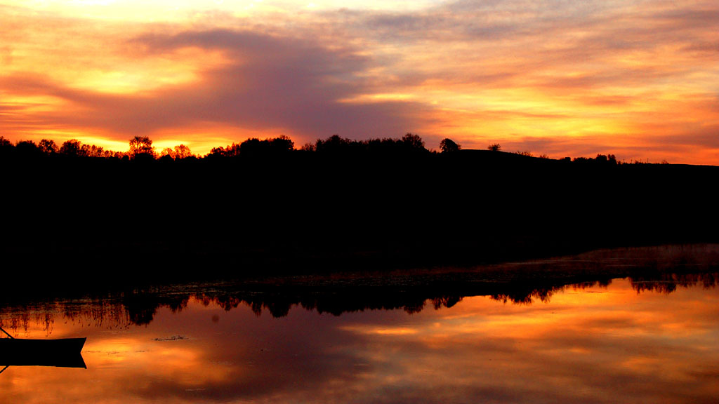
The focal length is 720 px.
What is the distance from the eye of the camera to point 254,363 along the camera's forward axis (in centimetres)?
2116

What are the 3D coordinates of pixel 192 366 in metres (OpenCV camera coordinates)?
(-4.84, 4.76, 20.77)

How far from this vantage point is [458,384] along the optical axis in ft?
60.4

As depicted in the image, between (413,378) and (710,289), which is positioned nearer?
(413,378)

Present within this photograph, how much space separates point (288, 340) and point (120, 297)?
47.9ft

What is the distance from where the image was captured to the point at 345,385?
18.7 m

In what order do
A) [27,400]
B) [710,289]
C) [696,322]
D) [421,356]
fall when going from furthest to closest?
[710,289] > [696,322] > [421,356] > [27,400]

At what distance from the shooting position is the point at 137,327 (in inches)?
1065

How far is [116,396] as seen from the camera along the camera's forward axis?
1784 cm

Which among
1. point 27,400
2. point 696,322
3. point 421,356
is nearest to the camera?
point 27,400

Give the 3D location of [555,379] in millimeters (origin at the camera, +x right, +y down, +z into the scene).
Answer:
(5127, 4631, 18766)

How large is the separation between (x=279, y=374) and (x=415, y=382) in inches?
153

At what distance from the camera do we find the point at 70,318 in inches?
1148

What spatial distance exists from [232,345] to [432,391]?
8552mm

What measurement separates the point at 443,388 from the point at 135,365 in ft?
29.9

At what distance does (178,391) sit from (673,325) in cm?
1788

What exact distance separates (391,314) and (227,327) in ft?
22.2

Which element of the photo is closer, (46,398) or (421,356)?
(46,398)

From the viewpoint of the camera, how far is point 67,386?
61.6 feet

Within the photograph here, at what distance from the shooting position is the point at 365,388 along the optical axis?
1831 cm

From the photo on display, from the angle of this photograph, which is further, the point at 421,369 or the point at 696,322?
the point at 696,322

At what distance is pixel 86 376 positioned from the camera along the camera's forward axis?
19.6m

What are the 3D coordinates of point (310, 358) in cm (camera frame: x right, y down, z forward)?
(-149, 478, 2189)
